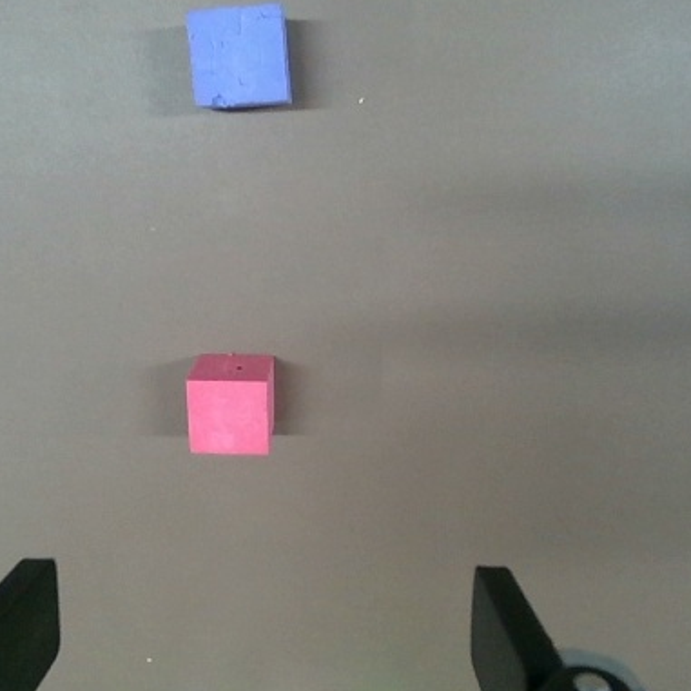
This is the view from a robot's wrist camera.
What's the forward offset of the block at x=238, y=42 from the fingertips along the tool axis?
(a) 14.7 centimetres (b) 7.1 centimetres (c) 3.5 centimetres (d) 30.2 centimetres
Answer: (d) 30.2 centimetres
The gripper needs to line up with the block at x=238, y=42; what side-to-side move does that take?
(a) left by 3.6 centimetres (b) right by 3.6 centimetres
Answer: (a) left by 3.6 centimetres
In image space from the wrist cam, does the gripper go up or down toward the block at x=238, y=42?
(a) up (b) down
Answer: (a) up
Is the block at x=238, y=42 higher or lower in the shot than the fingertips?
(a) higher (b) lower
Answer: (a) higher
